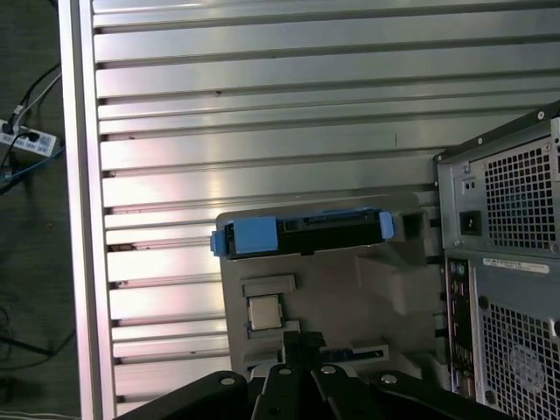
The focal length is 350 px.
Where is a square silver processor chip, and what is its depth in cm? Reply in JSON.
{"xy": [265, 312], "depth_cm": 35.3}
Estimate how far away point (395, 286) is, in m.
0.233
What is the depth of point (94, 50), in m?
0.379
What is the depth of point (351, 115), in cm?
38.2
